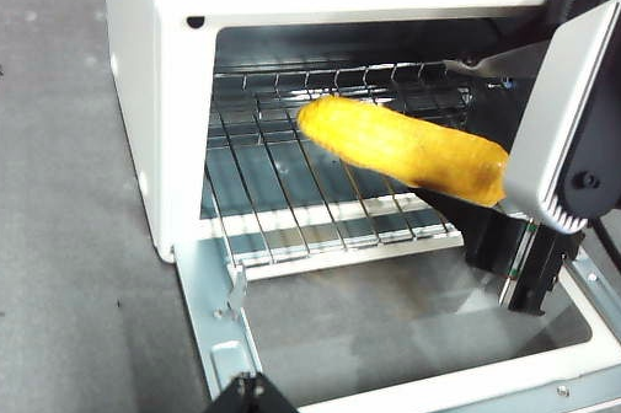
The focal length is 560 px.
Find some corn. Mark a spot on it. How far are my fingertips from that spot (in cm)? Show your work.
Where the fingertips would meet: at (254, 412), depth ≈ 12.3 cm
Corn: at (422, 154), depth ≈ 29.6 cm
Forward = object depth - fingertip depth = 29.6 - 12.3 = 17.3 cm
Right of the fingertips ≈ 9.0 cm
Down from the fingertips ≈ -9.5 cm
Total distance = √(forward² + right² + down²) = √(17.3² + 9.0² + (-9.5)²) = 21.7 cm
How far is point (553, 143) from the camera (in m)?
0.204
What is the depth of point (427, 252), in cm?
43.6
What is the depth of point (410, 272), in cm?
42.4
